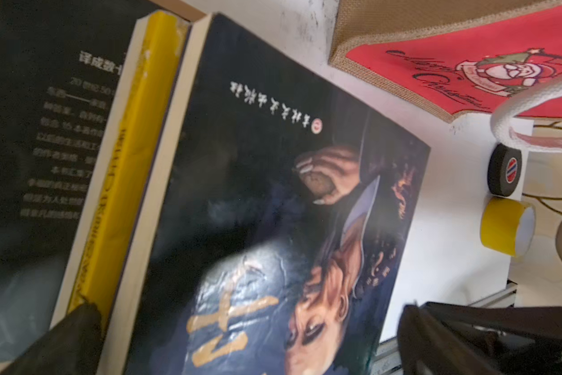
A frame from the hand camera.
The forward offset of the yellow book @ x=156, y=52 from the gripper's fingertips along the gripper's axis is 1.5 inches.
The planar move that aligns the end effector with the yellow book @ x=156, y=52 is 1.2 inches left and 2.8 inches up.
